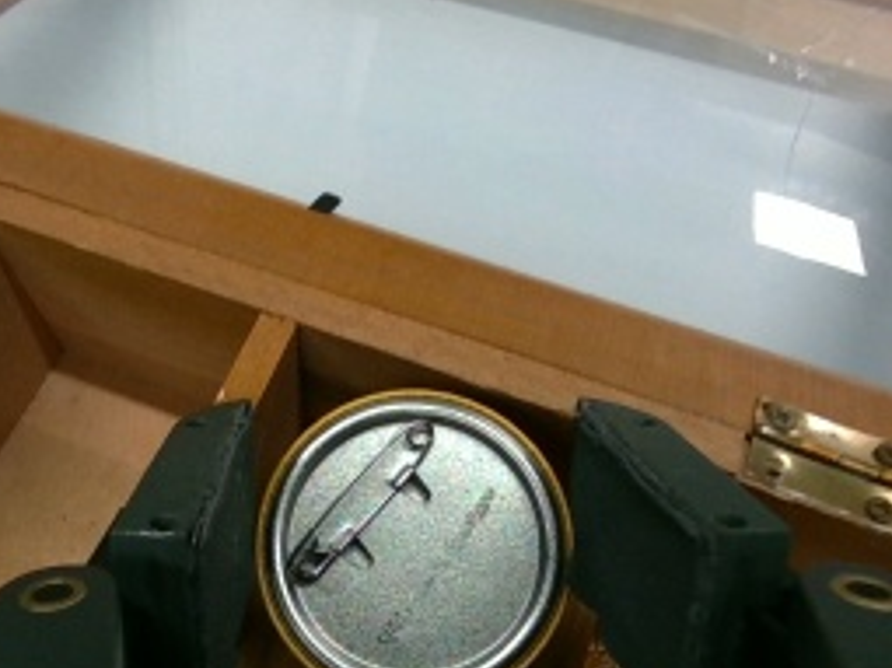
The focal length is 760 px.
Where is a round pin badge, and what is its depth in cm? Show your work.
Location: (414, 547)
Opposite edges: (260, 549), (568, 549)
Size in pixels = 568 − 260 = 308 px
True size ≈ 3.6 cm
Distance from the camera = focal length × true size / size in pixels = 760 × 3.6 / 308 = 8.9 cm
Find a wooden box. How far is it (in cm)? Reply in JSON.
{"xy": [138, 218], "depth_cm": 13.6}
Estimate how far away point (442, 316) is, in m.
0.127
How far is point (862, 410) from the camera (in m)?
0.120
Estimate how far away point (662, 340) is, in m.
0.127
